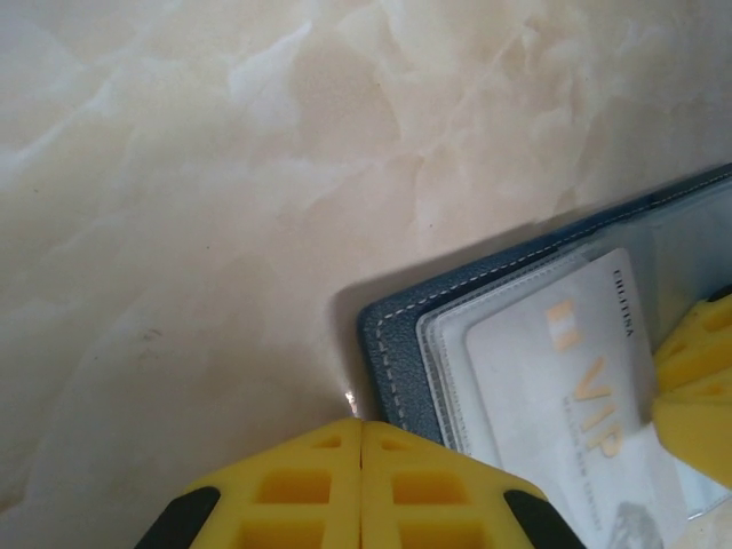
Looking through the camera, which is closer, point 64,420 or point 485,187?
point 64,420

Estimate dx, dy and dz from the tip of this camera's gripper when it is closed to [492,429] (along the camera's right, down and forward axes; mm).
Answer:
(28, -1, 4)

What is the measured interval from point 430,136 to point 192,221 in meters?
0.054

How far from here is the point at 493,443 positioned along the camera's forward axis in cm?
9.8

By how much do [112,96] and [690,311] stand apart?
0.156 meters

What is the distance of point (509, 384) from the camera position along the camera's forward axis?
99 mm

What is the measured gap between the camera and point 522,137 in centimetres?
11.2

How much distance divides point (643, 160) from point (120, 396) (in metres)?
0.150

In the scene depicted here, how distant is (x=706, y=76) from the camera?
147 millimetres

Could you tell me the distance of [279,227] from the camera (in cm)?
8.6

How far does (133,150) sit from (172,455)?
0.053m

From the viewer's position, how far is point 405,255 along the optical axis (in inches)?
3.88

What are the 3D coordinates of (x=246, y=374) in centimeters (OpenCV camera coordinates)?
(-2.1, 1.8, 8.4)

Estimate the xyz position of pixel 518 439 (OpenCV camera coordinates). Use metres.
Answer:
(0.036, 0.036, 0.101)

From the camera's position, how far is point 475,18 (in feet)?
0.341

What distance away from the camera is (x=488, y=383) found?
0.097 m

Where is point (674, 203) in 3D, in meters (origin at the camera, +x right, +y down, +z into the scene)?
(0.096, -0.023, 0.135)

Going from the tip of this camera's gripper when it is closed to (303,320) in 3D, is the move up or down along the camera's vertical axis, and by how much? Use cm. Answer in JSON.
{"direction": "up", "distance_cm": 2.6}

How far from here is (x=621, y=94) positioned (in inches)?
5.06

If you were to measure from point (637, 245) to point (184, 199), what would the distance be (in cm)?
11.4

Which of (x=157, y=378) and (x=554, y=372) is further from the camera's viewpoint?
(x=554, y=372)

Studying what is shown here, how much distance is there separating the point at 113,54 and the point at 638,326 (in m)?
0.131

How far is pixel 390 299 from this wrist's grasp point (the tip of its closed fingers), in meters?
0.031

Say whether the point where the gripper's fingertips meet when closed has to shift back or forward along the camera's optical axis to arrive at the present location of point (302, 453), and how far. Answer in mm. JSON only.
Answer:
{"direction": "back", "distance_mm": 20}
